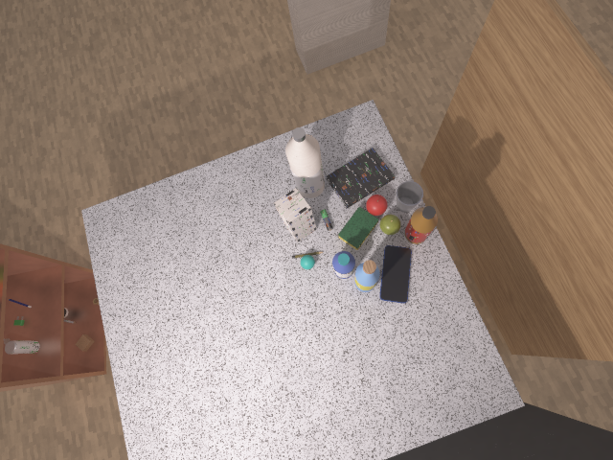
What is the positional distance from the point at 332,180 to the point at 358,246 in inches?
8.87

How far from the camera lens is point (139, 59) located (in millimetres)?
2538

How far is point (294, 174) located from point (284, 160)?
19.6 centimetres

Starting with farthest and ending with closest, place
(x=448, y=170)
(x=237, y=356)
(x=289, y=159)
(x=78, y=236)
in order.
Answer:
1. (x=78, y=236)
2. (x=448, y=170)
3. (x=237, y=356)
4. (x=289, y=159)

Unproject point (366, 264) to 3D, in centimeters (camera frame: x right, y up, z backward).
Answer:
(13.7, -7.8, -87.6)

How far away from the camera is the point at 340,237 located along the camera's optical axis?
111.3cm

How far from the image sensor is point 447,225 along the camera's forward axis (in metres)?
1.997

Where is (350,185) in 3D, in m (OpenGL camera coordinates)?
(0.133, 0.136, -1.164)

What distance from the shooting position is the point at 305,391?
1.028 meters

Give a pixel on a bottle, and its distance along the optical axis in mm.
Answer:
[366, 276], 917 mm

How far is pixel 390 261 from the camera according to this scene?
109.5 cm

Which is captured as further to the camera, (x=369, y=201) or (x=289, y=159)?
(x=369, y=201)

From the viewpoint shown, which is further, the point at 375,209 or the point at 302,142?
the point at 375,209

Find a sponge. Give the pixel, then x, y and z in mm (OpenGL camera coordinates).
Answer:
(358, 228), at (151, 4, -1110)

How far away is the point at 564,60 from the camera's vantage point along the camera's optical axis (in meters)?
0.892

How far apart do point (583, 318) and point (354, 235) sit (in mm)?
764

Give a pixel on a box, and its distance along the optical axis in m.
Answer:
(296, 215), 0.963 m

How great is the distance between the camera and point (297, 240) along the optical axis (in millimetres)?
1121

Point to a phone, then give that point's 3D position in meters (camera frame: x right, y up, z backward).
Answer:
(396, 274), at (0.254, -0.126, -1.083)

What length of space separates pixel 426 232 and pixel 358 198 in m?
0.242

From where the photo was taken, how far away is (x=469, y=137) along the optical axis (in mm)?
1444
